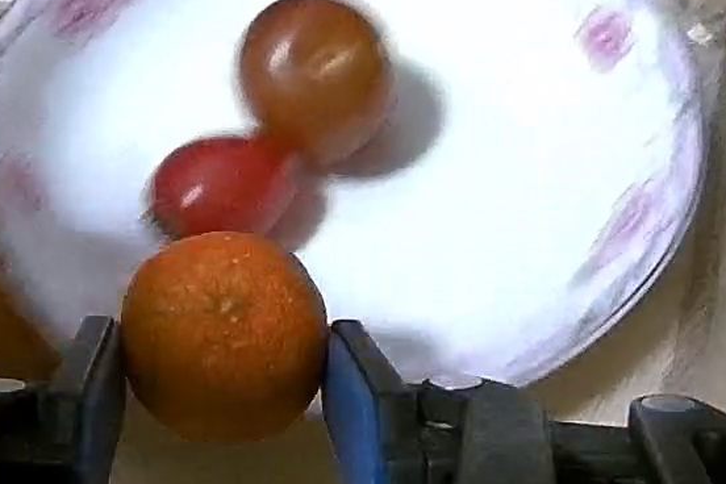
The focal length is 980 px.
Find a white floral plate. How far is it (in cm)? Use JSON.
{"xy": [525, 191], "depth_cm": 23.9}
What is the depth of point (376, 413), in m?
0.101
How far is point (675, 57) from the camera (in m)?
0.229
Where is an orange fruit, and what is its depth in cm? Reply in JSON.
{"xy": [218, 316], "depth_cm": 13.4}
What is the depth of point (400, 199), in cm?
24.4
